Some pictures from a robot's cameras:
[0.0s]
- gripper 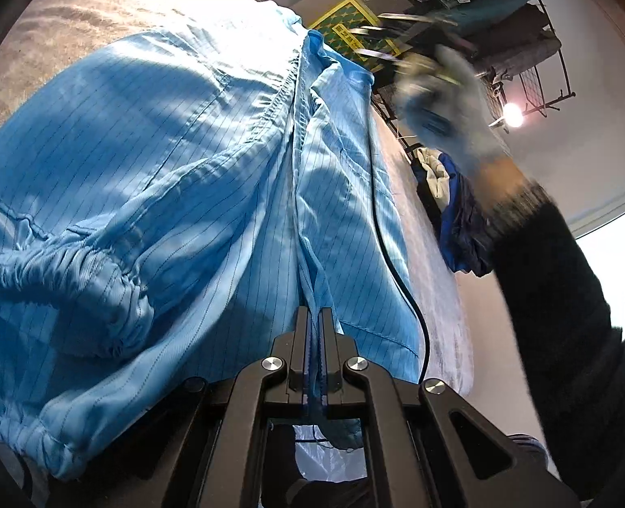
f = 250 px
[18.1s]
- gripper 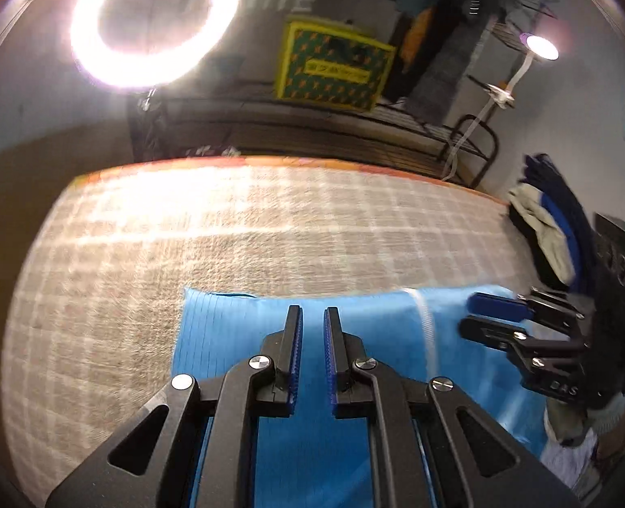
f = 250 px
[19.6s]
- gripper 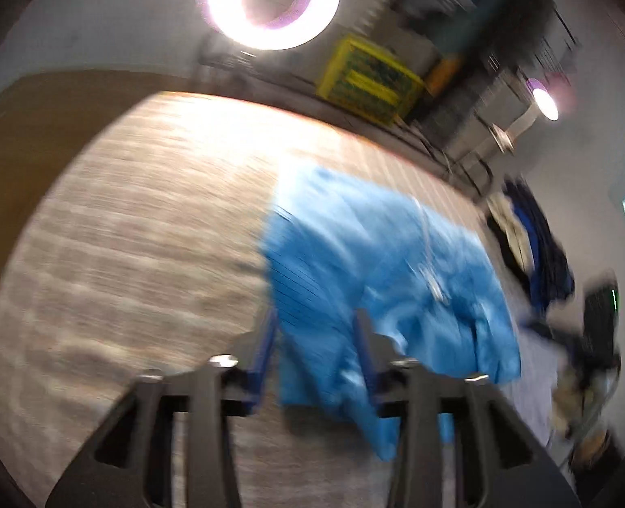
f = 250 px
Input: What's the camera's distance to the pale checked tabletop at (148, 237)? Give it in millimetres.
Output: 176 millimetres
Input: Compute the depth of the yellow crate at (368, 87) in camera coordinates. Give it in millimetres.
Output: 777 millimetres
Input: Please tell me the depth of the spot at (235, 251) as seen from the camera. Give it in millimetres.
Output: 204 millimetres
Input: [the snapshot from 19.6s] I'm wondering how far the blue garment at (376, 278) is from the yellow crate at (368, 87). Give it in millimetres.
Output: 878 millimetres
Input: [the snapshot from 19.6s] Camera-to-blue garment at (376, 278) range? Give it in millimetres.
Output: 202 millimetres
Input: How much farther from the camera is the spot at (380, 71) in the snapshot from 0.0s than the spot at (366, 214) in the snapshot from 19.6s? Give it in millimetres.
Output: 635 millimetres
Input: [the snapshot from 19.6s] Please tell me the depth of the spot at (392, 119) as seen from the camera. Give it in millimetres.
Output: 888 millimetres
